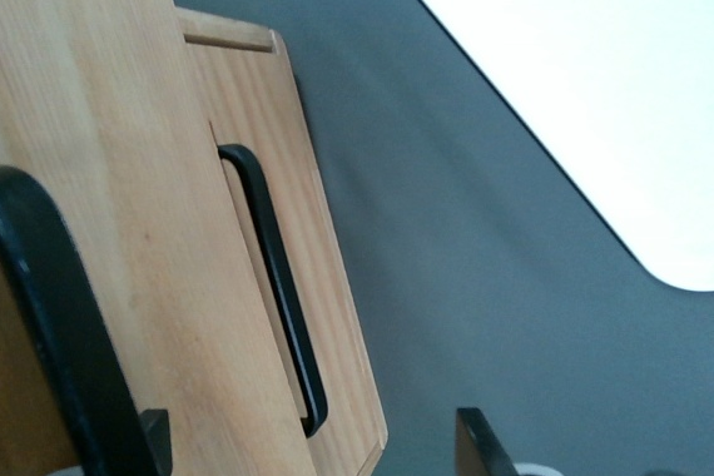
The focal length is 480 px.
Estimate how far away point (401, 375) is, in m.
0.389
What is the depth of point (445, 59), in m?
0.306
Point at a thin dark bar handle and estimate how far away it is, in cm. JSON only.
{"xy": [239, 155], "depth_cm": 24.4}
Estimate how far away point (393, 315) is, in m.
0.376
